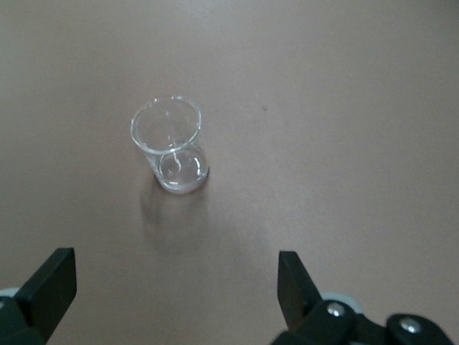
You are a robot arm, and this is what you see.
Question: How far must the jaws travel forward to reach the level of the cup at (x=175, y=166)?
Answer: It's 4.6 in.

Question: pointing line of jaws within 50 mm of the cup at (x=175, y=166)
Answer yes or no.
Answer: Yes.

